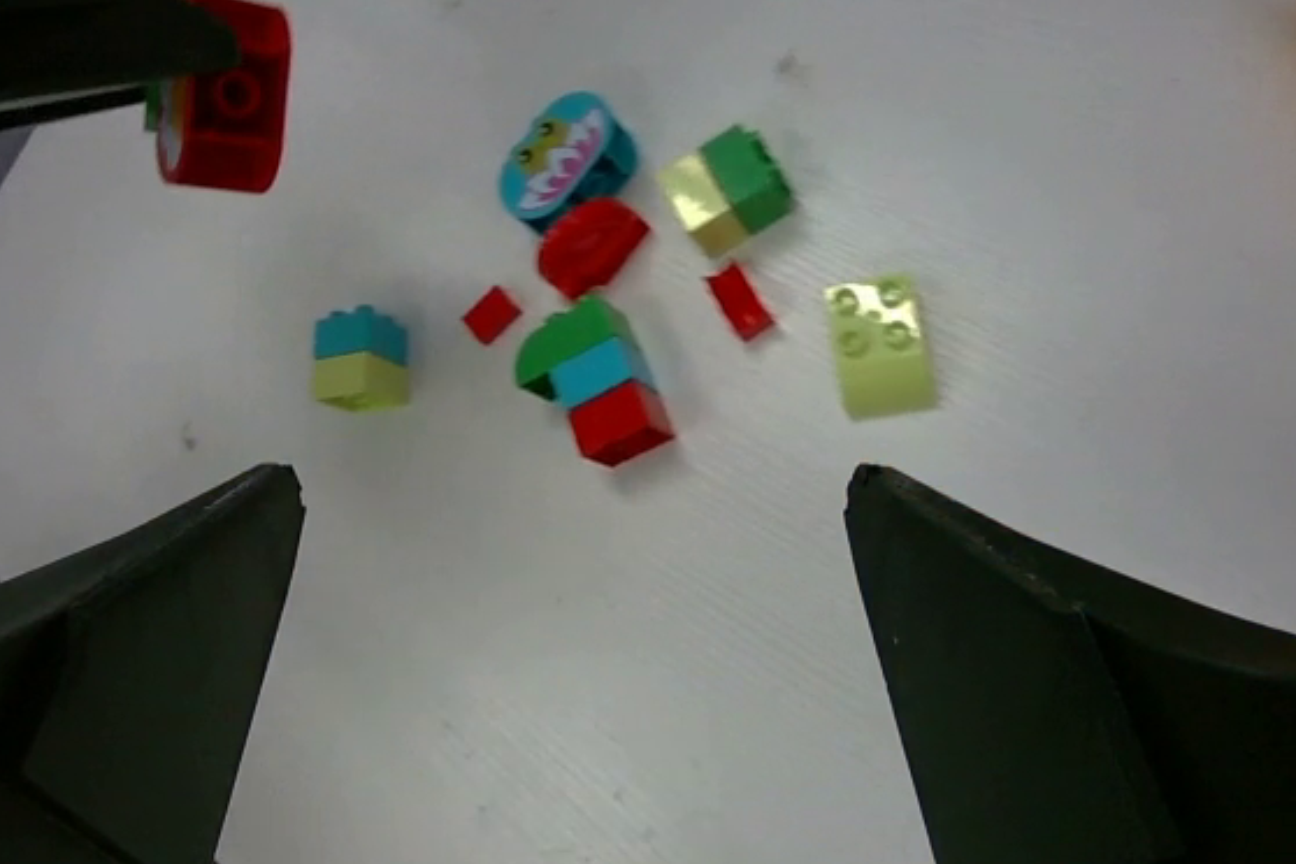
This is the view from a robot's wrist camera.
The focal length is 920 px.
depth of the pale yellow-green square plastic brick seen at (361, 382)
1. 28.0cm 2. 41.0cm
2. 41.0cm
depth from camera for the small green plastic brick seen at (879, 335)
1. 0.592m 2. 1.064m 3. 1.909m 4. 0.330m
4. 0.330m
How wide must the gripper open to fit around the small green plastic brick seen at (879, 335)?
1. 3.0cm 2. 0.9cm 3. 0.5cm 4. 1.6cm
1. 3.0cm
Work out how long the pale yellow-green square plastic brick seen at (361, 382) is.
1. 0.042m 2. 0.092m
1. 0.042m
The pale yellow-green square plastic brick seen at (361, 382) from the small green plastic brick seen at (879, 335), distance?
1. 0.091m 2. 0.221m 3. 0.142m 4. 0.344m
2. 0.221m
